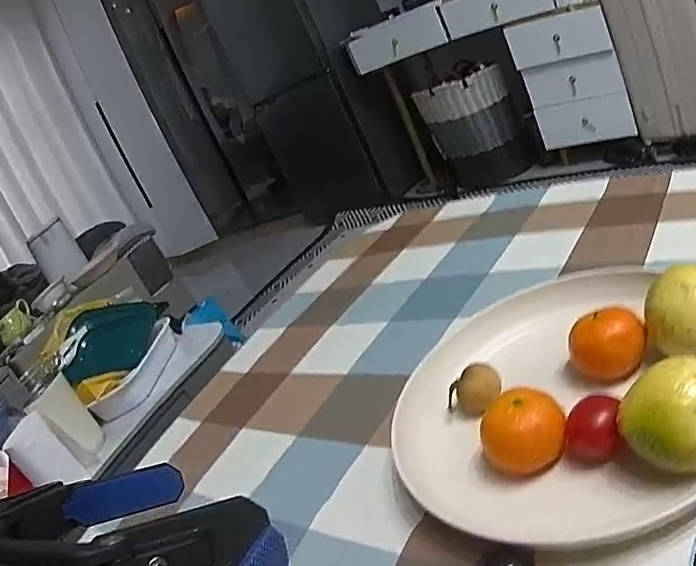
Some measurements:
1. Camera distance of the surface at [117, 88] in metres? Tell me briefly.
It's roughly 2.97 metres from the lens.
2. What depth would a depth sensor at the camera report for the surface at [116, 155] in metres? Tell me briefly.
Depth: 3.26 metres.
3. Which is the more distant of the surface at [180, 335] and the surface at [249, 480]? Tell me briefly.
The surface at [180, 335], I'd say.
